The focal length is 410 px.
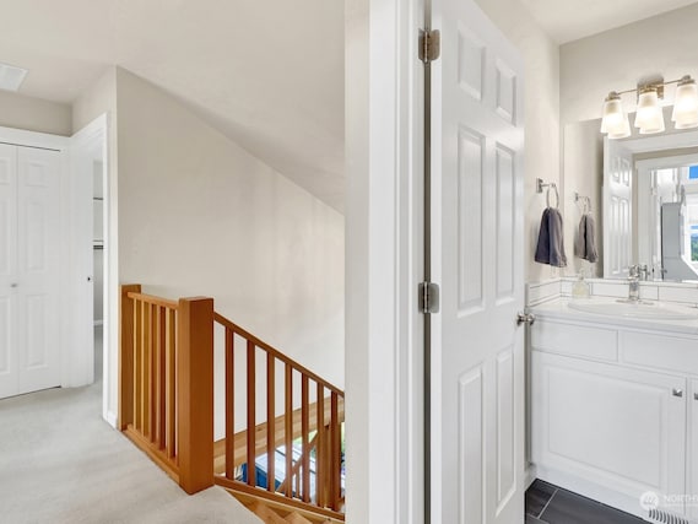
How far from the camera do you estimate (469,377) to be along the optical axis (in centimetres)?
126

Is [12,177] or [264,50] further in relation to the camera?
[12,177]

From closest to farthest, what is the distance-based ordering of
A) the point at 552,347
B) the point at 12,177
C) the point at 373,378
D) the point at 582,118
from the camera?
the point at 373,378 < the point at 552,347 < the point at 582,118 < the point at 12,177

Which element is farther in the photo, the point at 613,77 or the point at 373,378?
the point at 613,77

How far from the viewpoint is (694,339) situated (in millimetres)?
1588

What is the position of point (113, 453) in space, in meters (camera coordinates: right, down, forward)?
(-1.30, 1.06, 2.24)

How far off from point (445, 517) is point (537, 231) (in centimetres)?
147

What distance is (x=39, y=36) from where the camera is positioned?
2182 mm

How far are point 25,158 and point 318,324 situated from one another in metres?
2.75

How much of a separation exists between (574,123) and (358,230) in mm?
1865

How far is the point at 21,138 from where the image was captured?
9.77ft

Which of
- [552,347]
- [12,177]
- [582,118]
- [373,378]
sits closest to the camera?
[373,378]

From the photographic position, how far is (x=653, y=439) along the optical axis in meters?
1.67

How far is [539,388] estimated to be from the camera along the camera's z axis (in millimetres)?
1968

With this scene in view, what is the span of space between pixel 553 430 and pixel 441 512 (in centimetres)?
108

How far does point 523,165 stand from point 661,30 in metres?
1.19

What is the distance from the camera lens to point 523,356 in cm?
171

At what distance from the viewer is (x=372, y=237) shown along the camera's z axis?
3.63 ft

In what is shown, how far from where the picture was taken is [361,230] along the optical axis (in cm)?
115

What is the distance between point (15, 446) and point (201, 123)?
2296mm

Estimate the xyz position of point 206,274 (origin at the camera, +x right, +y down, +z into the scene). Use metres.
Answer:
(-1.07, 0.09, 3.05)

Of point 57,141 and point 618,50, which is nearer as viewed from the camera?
point 618,50

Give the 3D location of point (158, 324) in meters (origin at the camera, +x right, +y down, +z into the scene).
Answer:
(-1.03, 0.34, 2.21)
